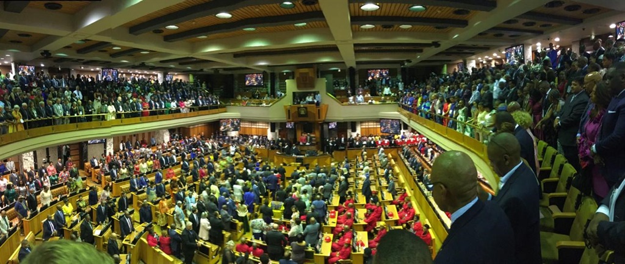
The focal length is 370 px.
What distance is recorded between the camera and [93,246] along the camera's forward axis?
119 cm

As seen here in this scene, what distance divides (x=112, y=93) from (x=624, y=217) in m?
21.2

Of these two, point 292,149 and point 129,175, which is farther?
point 292,149

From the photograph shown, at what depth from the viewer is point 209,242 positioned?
1006cm

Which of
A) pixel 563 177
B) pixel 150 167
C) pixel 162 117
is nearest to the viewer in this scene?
pixel 563 177

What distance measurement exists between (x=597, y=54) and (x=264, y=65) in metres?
18.4

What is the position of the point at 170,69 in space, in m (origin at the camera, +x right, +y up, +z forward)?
(-11.42, 5.01, 29.61)

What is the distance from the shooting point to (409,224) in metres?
9.60

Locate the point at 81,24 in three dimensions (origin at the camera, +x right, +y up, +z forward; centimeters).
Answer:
(-620, 290, 987)

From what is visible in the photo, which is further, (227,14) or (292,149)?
(292,149)

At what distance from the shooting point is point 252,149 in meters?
24.0

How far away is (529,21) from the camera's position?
1324 cm

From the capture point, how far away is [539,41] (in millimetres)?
17156

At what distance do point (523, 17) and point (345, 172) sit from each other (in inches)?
363

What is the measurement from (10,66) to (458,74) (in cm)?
2382

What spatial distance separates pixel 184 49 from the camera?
1590 cm

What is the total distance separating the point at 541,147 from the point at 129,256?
9.44 m

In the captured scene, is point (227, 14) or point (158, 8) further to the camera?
point (227, 14)

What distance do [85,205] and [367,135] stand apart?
1867 cm

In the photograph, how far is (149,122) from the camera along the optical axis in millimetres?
20547

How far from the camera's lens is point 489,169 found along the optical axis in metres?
7.50

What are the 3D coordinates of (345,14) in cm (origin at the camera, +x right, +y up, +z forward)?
(83, 298, 936)

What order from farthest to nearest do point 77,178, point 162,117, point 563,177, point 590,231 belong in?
point 162,117
point 77,178
point 563,177
point 590,231
